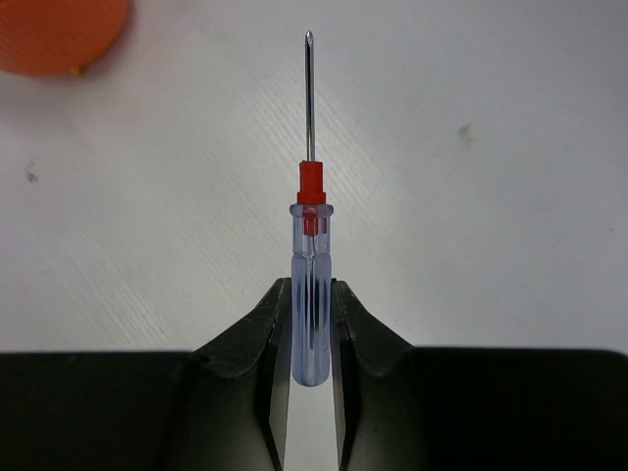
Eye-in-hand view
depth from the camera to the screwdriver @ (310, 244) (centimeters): 13.3
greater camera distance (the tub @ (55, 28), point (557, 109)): point (557, 109)
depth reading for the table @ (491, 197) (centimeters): 31.1
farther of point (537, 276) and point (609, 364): point (537, 276)
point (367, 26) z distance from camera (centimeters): 32.6
